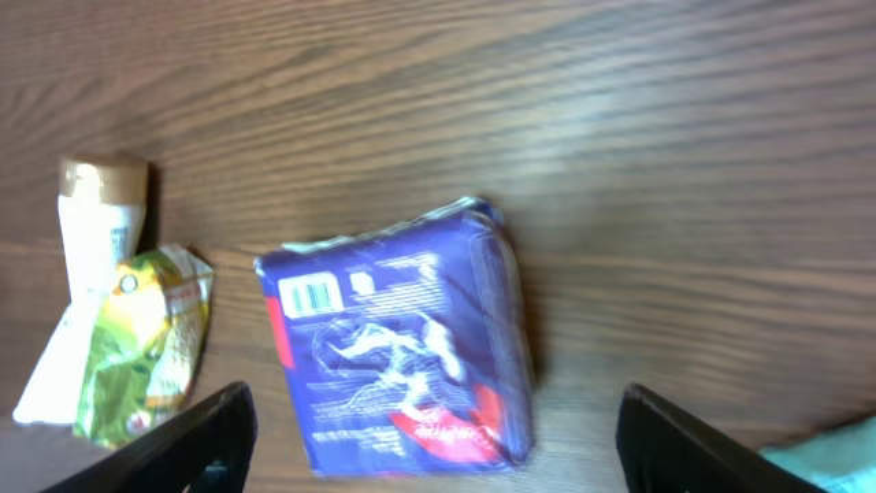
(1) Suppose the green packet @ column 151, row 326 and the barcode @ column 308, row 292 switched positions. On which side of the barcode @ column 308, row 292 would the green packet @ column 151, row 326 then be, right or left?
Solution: right
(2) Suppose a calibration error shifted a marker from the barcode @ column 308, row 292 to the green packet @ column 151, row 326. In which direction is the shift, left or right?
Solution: left
